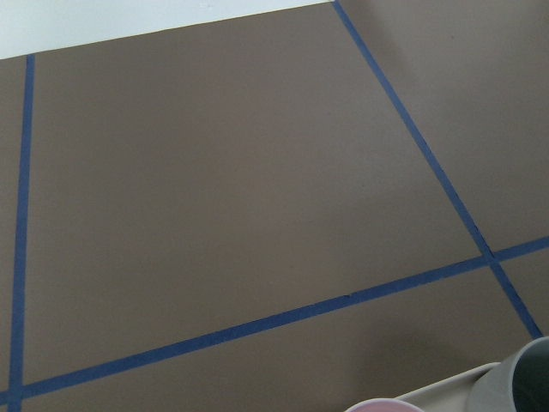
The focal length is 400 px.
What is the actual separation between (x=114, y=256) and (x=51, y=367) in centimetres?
9.8

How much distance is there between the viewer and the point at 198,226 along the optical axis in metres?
0.368

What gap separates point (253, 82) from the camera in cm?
46.4

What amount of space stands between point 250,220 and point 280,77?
0.632 ft

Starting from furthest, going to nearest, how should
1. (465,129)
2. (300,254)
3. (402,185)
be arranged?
(465,129) > (402,185) > (300,254)

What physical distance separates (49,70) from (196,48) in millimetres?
176

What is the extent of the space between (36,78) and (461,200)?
489 millimetres

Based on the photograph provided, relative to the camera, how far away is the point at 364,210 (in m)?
0.377

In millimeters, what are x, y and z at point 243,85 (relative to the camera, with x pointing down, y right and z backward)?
(-142, -37, -461)

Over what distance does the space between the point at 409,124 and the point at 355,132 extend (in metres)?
0.061

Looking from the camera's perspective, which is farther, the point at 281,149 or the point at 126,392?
the point at 281,149

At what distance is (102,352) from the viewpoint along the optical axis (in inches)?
12.24

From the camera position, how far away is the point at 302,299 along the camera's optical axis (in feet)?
1.092

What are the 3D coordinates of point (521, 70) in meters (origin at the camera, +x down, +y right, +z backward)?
(-0.165, 0.296, -0.475)

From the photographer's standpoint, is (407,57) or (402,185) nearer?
(402,185)

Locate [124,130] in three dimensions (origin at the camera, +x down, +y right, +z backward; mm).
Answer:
(-83, -160, -426)

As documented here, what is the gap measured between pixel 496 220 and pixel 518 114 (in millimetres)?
147

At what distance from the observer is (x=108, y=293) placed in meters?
0.335

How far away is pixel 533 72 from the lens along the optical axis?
18.64 inches

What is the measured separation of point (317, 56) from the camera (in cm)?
48.7

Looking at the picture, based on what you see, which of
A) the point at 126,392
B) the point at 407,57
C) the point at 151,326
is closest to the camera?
the point at 126,392

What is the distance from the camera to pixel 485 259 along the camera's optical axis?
0.351 metres

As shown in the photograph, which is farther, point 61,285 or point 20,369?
point 61,285
